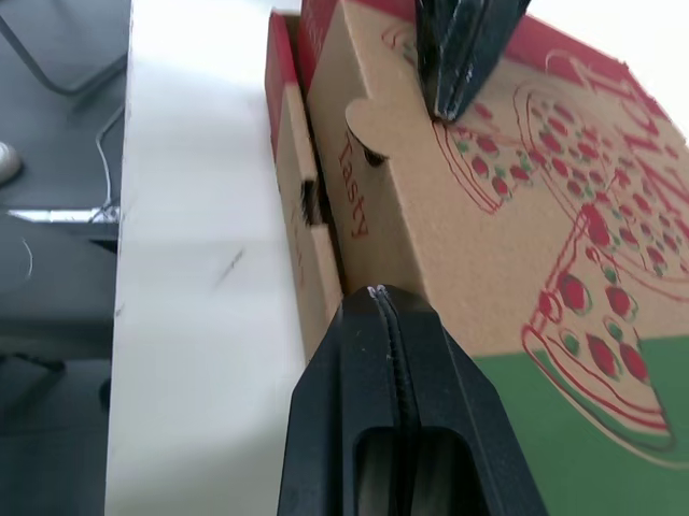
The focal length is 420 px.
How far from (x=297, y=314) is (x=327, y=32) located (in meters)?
0.12

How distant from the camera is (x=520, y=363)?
103mm

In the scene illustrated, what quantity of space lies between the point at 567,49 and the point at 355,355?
23.9 cm

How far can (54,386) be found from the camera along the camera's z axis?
780mm

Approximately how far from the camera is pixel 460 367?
0.07 meters

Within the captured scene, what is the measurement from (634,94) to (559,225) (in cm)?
16.6

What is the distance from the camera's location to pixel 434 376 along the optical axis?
0.07m

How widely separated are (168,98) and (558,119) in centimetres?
20.6

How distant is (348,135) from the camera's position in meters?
0.13

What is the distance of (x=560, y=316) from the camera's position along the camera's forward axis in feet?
0.38

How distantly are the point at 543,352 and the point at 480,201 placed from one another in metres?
0.05

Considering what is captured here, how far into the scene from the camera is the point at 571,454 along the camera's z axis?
3.81 inches

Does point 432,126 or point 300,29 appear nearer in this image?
point 432,126

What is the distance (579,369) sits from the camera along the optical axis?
11.1 cm

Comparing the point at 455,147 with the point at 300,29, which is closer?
the point at 455,147

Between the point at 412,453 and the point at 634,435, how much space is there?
83 millimetres

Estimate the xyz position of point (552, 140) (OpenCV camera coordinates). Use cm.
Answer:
(8.2, -4.7, 16.6)

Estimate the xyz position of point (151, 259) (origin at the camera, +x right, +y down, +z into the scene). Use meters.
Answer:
(-0.088, 0.000, 0.190)

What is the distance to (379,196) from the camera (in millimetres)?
113

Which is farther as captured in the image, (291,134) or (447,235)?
(291,134)

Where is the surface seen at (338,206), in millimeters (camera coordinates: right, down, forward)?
(-2, -17, 138)

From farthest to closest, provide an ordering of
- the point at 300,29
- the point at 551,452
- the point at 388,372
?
the point at 300,29 → the point at 551,452 → the point at 388,372

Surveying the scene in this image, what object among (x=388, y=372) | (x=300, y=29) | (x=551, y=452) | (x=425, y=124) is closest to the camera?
(x=388, y=372)
